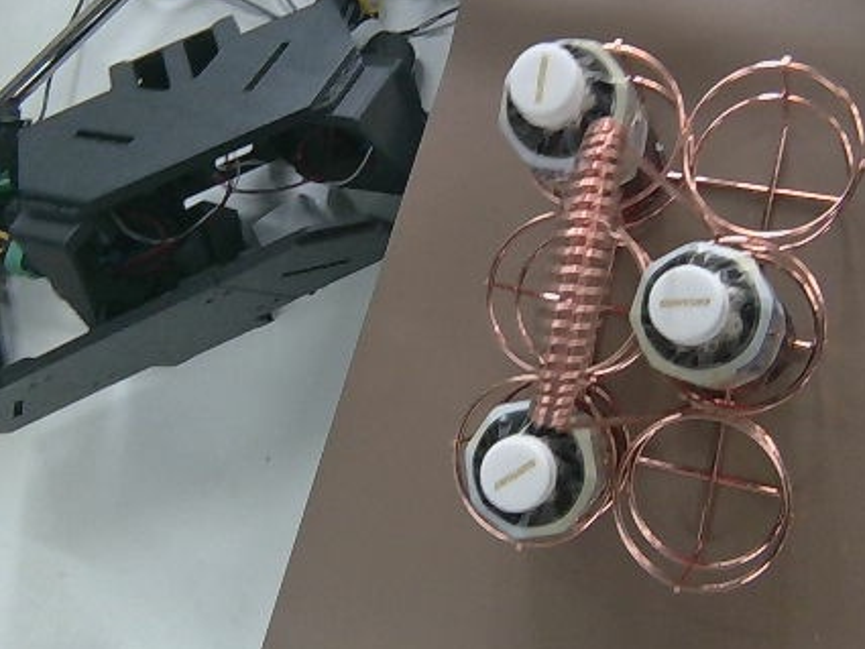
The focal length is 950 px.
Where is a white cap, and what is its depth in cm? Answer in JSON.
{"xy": [520, 466], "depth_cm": 45.2}
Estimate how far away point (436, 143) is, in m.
0.64
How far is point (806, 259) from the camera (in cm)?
56.8
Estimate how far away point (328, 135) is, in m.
0.69
